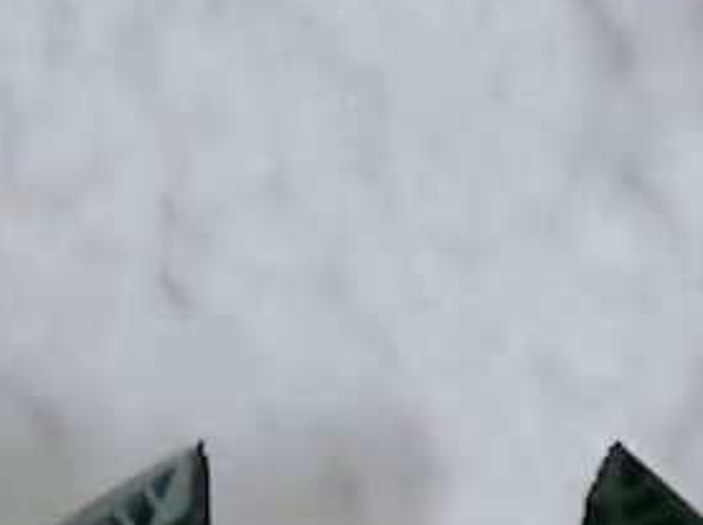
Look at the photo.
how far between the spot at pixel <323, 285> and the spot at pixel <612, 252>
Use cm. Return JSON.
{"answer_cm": 3.8}
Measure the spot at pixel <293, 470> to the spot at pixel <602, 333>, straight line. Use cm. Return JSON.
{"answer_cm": 4.4}
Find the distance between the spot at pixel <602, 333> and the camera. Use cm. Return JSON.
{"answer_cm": 15.2}
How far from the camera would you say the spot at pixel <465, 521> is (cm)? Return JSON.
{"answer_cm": 15.0}
